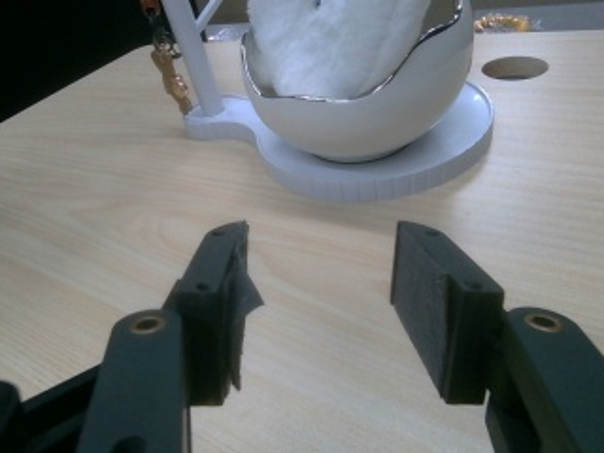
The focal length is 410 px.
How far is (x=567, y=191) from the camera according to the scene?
0.744 ft

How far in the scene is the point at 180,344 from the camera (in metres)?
0.063

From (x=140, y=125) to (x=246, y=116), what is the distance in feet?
0.437

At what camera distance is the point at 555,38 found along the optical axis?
379mm

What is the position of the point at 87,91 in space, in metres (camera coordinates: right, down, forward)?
(-0.279, -0.176, 0.520)

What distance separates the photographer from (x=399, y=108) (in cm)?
20.9

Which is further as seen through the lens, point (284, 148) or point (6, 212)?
point (6, 212)

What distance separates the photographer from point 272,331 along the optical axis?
0.193 metres

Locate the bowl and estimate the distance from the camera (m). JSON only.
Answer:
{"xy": [357, 104], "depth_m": 0.205}

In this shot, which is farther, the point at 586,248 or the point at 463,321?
the point at 586,248

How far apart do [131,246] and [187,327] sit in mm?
211

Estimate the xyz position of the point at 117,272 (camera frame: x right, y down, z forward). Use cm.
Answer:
(-11.3, 2.8, 24.6)

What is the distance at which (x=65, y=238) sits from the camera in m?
0.284

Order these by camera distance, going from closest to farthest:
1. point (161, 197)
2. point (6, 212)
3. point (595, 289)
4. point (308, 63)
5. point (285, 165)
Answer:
point (595, 289) < point (308, 63) < point (285, 165) < point (161, 197) < point (6, 212)

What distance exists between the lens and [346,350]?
179mm

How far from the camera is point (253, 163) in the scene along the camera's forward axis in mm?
311

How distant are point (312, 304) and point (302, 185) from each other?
9.1 cm

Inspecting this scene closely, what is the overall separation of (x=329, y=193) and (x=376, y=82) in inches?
3.07
